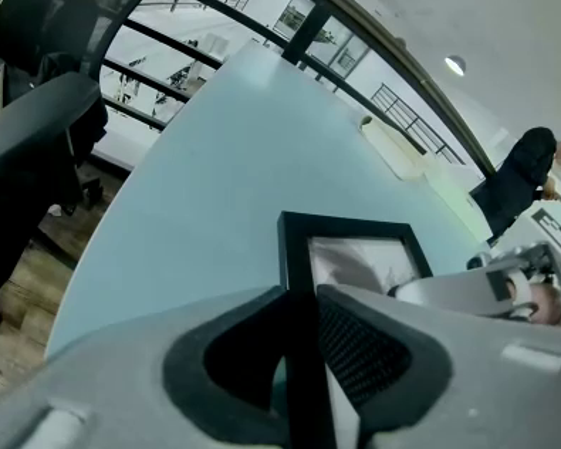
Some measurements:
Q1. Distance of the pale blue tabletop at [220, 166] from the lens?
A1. I'd say 5.8 in.

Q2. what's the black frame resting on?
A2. The black frame is on the pale blue tabletop.

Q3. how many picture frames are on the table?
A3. Just one.

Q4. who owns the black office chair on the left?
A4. Can't tell who owns the chair from the photo.

